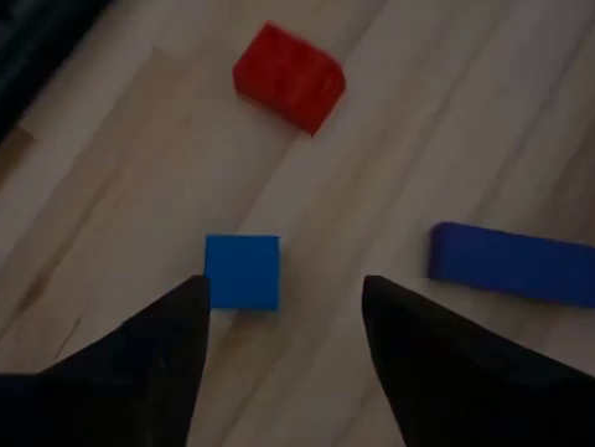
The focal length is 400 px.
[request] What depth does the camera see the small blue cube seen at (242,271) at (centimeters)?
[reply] It's 15.5cm away.
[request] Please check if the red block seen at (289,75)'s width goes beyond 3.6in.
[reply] No
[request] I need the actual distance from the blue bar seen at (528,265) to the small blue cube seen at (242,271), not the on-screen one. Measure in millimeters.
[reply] My estimate is 116mm.
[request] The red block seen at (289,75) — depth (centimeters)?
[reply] About 18.2cm from the camera.
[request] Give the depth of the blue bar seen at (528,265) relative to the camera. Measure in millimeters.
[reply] About 161mm.
